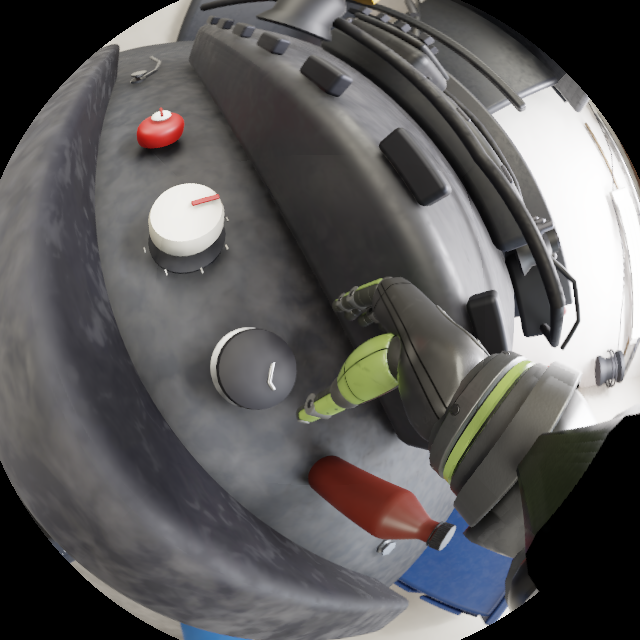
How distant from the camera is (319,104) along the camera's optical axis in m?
0.169

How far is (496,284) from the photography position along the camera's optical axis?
34.7 cm

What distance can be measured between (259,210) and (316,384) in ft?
1.038

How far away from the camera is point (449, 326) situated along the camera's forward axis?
0.263ft

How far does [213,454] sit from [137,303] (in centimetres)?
23.2

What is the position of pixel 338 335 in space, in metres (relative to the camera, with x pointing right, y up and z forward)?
(0.032, -0.027, 0.368)

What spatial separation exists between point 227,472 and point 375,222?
1.248ft

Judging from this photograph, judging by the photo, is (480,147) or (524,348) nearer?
(480,147)

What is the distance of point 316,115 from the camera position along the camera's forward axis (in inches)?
6.97

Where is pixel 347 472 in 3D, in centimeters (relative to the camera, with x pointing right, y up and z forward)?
(4.0, -21.9, 24.6)

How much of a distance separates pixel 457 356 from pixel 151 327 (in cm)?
31.3

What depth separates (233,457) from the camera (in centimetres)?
23.8

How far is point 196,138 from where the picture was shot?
0.276 meters

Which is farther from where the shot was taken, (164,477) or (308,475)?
(308,475)

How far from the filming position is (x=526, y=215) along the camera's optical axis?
240mm

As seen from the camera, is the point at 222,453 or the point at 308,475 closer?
the point at 222,453

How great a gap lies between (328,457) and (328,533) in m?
0.209

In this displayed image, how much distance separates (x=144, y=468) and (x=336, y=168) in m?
0.341

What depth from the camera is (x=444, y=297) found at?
0.651 feet

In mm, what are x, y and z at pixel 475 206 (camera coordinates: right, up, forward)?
(480, 350, 458)

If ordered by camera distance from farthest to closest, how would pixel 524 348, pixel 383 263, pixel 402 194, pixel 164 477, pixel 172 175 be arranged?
pixel 524 348 > pixel 172 175 > pixel 383 263 > pixel 402 194 > pixel 164 477

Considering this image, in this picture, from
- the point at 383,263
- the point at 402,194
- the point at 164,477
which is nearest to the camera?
the point at 164,477

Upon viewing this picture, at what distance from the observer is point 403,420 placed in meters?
0.331
